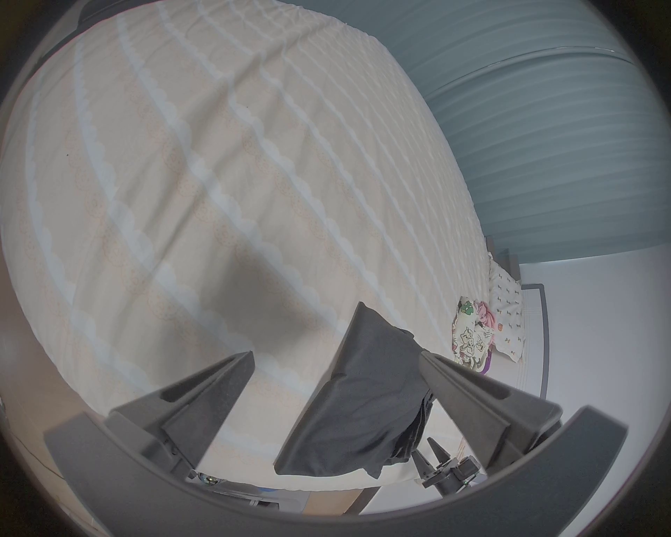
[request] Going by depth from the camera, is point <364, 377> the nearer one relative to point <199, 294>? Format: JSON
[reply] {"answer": false}
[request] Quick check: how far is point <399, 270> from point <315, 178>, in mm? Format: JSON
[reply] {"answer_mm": 191}
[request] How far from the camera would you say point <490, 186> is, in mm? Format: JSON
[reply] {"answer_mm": 1057}
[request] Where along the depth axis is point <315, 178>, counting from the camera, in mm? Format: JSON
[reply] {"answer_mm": 199}
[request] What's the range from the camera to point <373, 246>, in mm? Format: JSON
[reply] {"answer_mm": 252}
